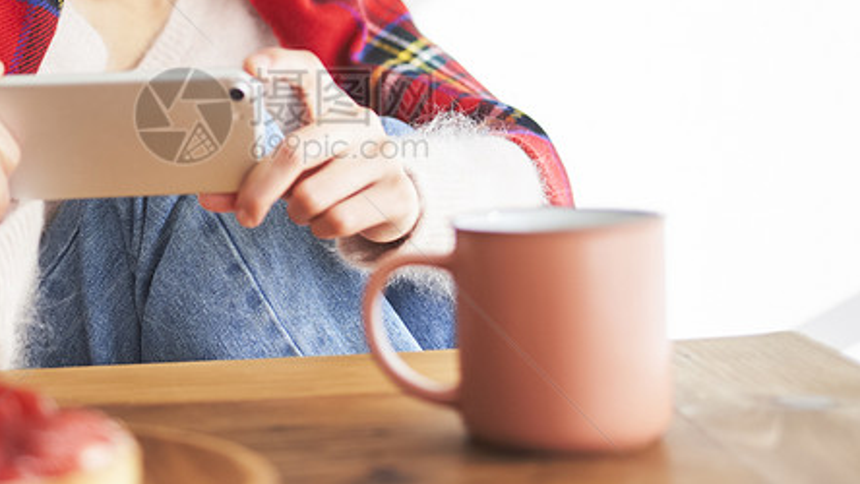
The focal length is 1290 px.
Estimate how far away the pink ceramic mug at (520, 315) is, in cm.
57.1
